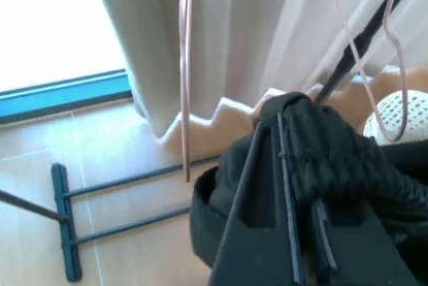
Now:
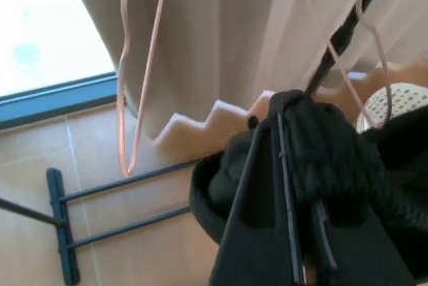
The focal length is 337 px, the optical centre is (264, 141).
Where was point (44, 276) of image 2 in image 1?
[47, 271]
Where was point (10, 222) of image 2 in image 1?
[14, 216]
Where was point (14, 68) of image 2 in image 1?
[23, 62]
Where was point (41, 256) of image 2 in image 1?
[44, 251]
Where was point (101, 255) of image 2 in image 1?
[104, 252]
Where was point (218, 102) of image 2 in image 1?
[223, 100]
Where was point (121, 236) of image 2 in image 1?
[124, 234]
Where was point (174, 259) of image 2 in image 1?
[177, 258]
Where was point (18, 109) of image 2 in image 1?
[24, 104]
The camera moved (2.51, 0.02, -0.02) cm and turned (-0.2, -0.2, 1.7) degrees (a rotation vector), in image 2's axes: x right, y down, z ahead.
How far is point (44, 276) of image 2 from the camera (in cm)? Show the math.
In image 1: (47, 271)
Lens distortion: small
Without the rotation = (47, 271) rotated by (0.2, 0.2, -1.7) degrees = (53, 276)
Parallax in x = 53 - 44 = 9 px, too small to triangulate
Depth by eye ~ 105.0 cm
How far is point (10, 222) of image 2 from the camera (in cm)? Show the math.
In image 1: (14, 216)
Lens distortion: small
Without the rotation = (14, 216) rotated by (0.2, 0.2, -1.7) degrees = (18, 222)
Parallax in x = 18 - 10 = 8 px, too small to triangulate
Depth by eye ~ 109.2 cm
